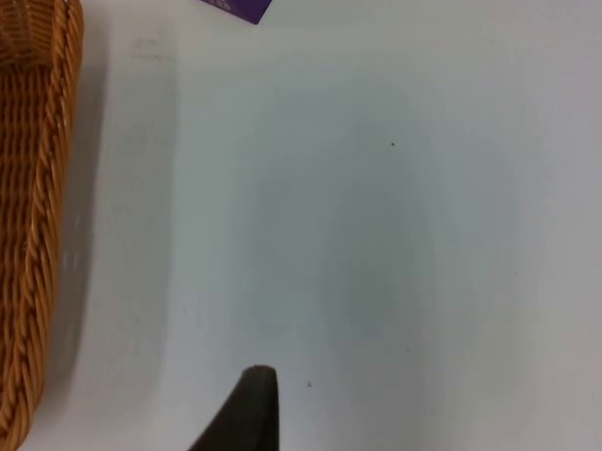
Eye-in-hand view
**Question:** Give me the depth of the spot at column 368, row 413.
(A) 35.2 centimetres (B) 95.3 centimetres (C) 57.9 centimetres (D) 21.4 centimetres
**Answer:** A

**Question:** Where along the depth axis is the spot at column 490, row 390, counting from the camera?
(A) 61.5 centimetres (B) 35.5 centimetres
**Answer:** B

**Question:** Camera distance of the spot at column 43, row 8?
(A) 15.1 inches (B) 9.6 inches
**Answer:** A

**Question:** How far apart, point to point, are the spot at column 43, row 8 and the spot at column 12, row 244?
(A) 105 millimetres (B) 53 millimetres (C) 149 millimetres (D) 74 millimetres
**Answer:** C

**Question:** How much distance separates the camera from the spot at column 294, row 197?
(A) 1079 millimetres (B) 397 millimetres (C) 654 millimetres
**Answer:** B

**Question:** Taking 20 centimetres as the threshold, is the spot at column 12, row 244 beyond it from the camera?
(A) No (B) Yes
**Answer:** B

